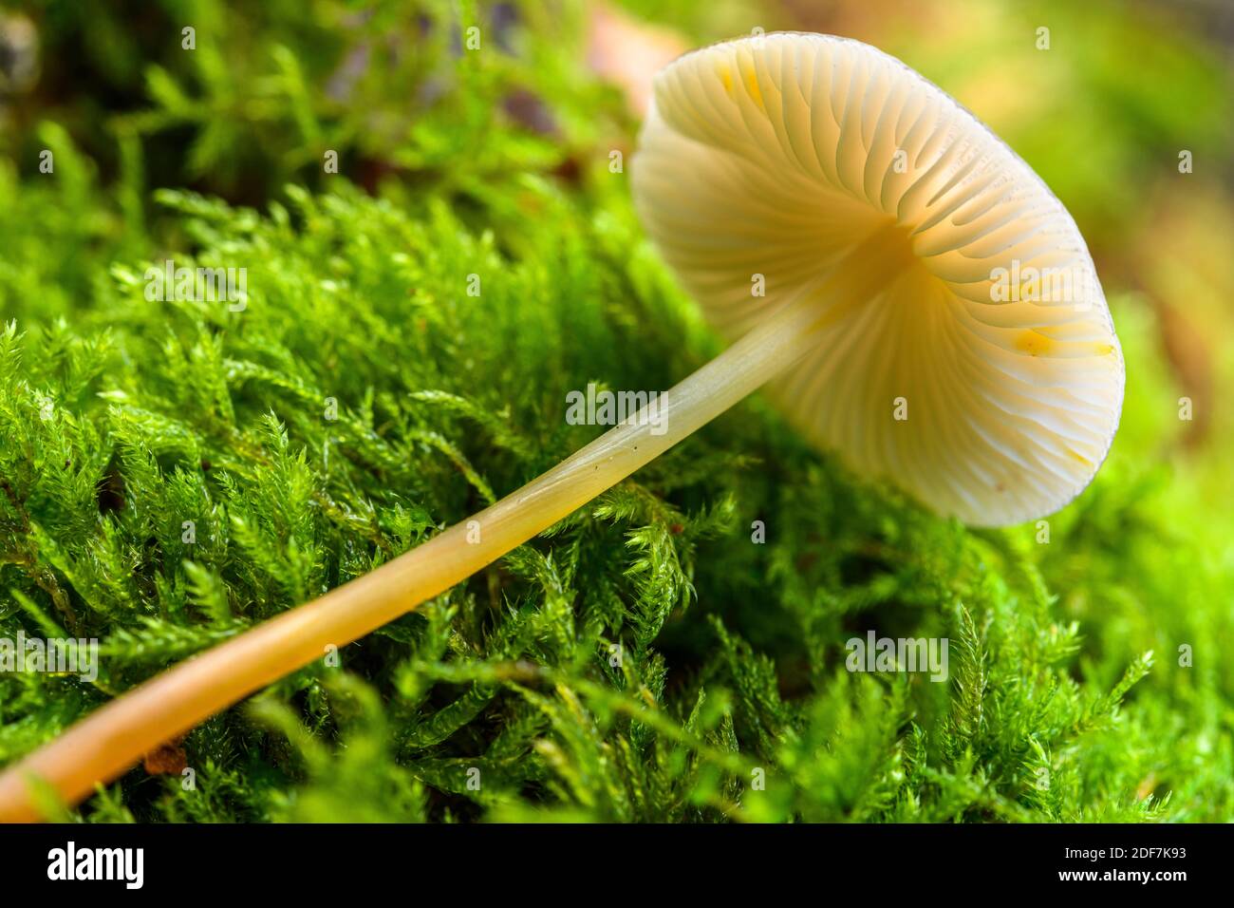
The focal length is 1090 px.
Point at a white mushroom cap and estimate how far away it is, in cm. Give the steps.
Position in the image: (888, 268)
Opposite edges: (683, 57), (1091, 476)
Span in pixels = sqrt((1091 - 683)^2 + (476 - 57)^2) = 585 px
Real span ≈ 2.4 cm
Distance from the camera = focal length * real span / span in pixels = 1090 * 2.4 / 585 = 4.5 cm
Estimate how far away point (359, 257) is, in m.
0.05
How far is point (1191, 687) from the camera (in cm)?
5.2
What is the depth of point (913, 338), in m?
0.05
